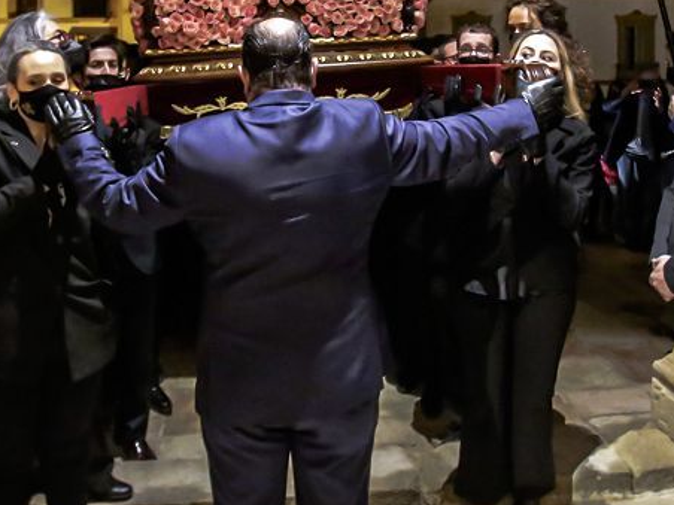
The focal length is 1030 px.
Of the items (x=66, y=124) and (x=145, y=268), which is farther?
(x=145, y=268)

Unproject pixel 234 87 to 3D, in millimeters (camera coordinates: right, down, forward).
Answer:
(-488, -801, 4989)

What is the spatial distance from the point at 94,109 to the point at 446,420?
2.09 metres

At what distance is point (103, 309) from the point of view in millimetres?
3144

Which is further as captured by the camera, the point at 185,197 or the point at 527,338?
the point at 527,338

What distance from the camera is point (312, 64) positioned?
2.55m

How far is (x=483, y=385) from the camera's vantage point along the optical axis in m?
3.46

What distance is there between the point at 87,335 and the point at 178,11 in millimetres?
2345

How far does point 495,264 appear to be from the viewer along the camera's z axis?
335 centimetres

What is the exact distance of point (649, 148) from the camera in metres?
4.70

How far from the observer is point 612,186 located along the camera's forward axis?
203 inches

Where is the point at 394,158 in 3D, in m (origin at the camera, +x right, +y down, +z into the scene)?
(0.15, -0.24, 2.59)

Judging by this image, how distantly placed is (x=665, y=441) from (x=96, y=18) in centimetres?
2773

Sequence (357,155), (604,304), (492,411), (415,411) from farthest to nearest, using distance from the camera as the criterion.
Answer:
(604,304)
(415,411)
(492,411)
(357,155)

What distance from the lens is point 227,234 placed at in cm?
251

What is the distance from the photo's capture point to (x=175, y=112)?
4981 mm

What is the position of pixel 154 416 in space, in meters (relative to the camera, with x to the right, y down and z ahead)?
(-0.80, 0.72, 4.77)

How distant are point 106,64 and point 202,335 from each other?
2.46 meters

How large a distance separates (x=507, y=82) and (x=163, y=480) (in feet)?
6.64

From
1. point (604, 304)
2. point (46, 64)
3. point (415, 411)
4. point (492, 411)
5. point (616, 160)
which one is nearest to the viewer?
point (46, 64)

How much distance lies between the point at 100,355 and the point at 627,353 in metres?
3.50

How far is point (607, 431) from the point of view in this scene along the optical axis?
4457mm

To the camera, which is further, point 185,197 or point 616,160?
point 616,160
